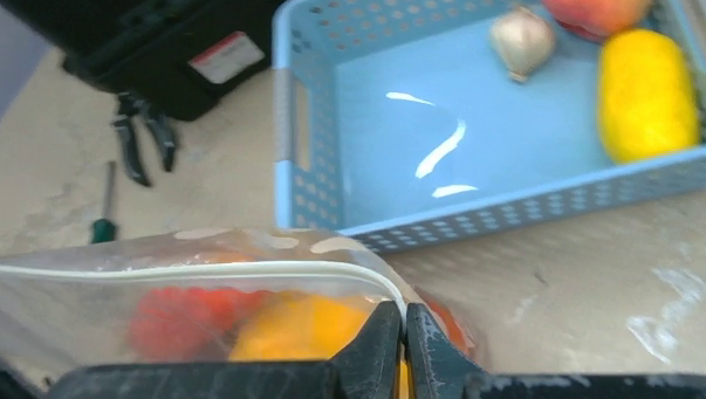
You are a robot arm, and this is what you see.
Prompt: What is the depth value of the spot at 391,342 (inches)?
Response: Measured from the camera, the spot at 391,342 is 4.2 inches away.

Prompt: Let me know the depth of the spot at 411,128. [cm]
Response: The z-distance from the camera to the spot at 411,128 is 42.3 centimetres.

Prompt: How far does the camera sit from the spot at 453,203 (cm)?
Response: From where the picture was taken, the spot at 453,203 is about 38.3 centimetres away.

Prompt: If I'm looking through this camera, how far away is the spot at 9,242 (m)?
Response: The distance between the lens and the spot at 9,242 is 0.583 metres.

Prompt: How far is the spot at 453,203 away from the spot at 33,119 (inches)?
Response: Taking depth into account, the spot at 453,203 and the spot at 33,119 are 21.1 inches apart.

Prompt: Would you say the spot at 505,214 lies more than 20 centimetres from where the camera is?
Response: yes

